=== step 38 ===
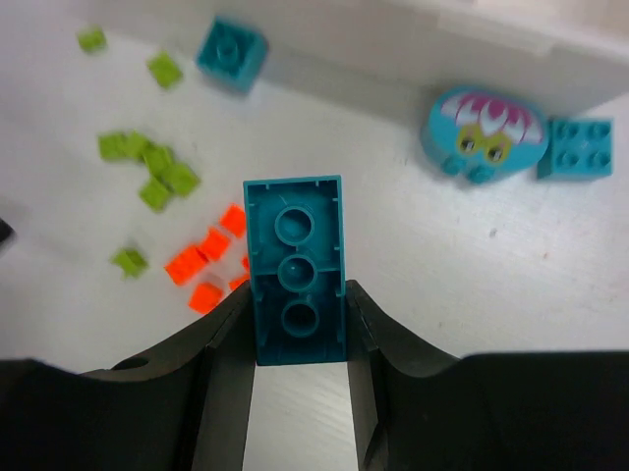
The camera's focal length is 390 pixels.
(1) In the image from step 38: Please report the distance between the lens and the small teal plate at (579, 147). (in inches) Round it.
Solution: 8
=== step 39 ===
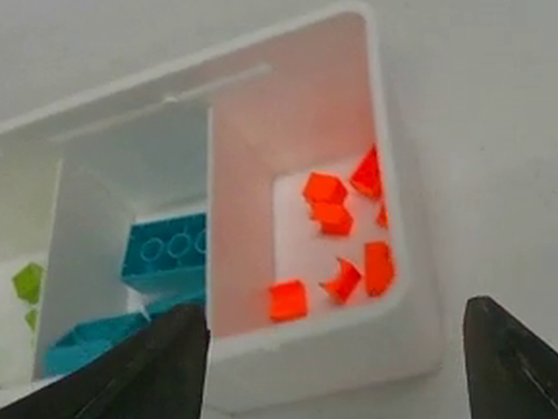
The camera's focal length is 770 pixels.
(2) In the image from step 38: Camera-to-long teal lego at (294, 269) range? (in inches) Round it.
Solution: 5
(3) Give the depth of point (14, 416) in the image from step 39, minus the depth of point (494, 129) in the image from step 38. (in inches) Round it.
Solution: -4
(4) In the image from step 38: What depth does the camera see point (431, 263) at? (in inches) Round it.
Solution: 9
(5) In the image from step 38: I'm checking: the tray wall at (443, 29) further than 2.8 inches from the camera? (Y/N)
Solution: Y
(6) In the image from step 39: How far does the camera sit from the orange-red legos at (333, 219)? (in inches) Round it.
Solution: 14
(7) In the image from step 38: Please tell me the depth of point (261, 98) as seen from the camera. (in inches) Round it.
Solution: 10
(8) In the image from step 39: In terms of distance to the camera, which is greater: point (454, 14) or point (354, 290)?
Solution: point (454, 14)
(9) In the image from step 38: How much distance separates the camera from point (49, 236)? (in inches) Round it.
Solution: 10
